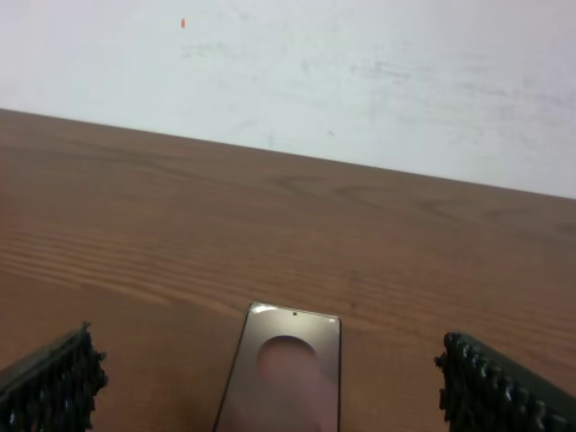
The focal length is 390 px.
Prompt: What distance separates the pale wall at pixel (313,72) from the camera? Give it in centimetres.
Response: 54.8 centimetres

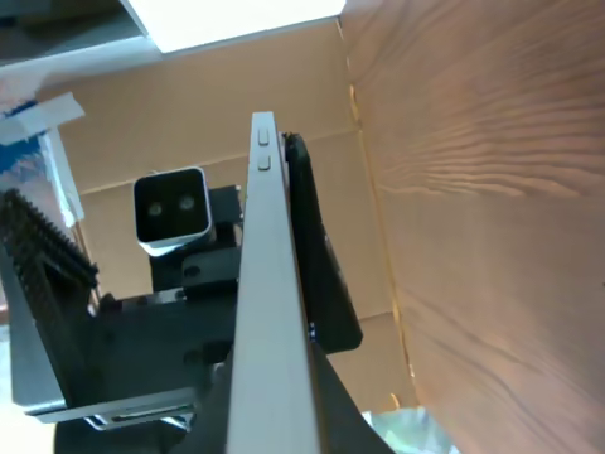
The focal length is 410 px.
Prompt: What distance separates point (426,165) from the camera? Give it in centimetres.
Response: 55.9 centimetres

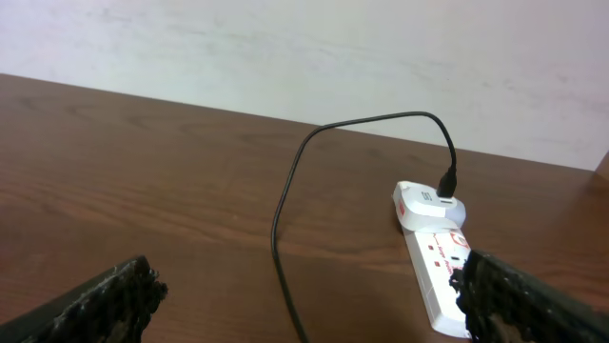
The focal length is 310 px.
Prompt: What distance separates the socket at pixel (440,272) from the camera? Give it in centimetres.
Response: 30.1 centimetres

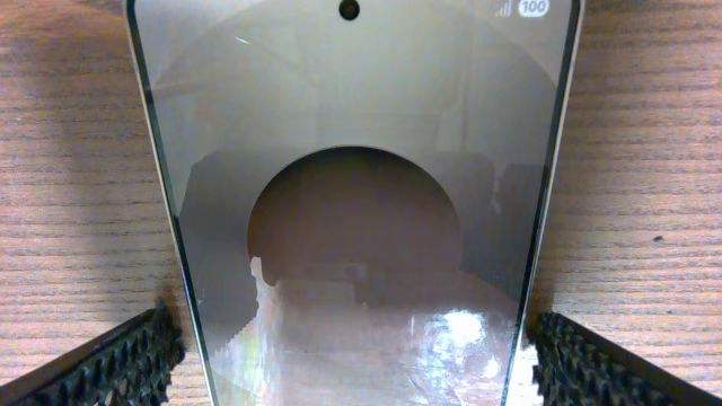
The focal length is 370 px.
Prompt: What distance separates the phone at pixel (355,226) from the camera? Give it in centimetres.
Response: 8.3 centimetres

